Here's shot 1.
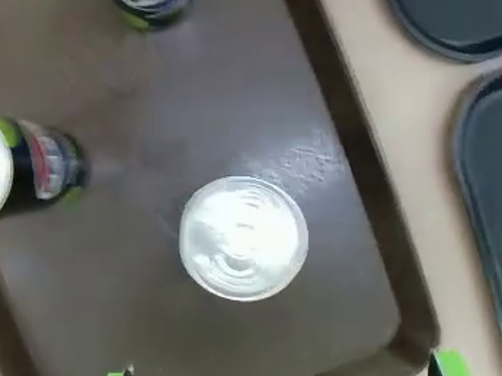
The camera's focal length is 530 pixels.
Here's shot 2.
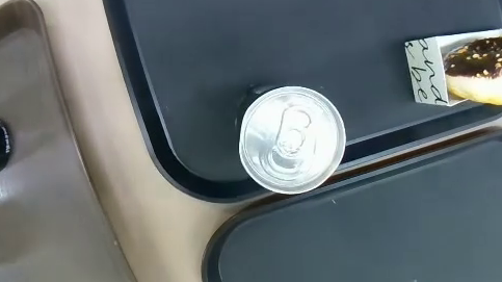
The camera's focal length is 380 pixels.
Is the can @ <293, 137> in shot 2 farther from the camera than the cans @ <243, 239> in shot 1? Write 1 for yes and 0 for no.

0

